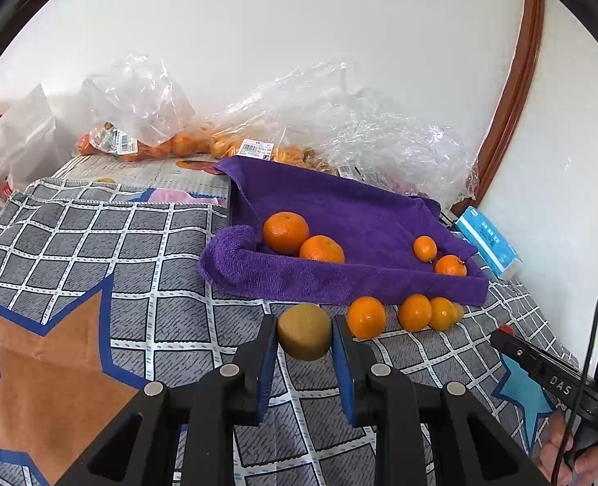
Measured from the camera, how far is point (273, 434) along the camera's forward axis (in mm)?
104

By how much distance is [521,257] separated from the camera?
1.594ft

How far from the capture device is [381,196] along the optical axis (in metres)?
0.40

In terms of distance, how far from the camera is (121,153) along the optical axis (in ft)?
0.91

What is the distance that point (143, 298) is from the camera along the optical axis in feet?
0.48

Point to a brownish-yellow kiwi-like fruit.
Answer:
(304, 331)

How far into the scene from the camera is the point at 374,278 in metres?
0.20

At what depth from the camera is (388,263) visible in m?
0.28

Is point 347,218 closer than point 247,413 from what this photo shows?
No

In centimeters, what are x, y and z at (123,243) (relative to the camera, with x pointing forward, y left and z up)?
(18.0, 15.1, 0.2)

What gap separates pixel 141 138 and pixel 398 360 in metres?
0.38

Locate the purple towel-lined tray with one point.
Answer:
(308,279)

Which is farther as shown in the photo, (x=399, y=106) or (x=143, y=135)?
(x=399, y=106)

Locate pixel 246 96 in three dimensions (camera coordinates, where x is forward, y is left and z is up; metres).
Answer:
(0.376, 0.090, 0.253)

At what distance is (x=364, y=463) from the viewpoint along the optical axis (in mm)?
97

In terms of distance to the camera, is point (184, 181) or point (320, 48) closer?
point (184, 181)

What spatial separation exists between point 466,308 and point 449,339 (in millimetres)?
83

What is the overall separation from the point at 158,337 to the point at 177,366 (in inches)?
0.89

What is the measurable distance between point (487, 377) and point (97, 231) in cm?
39.9
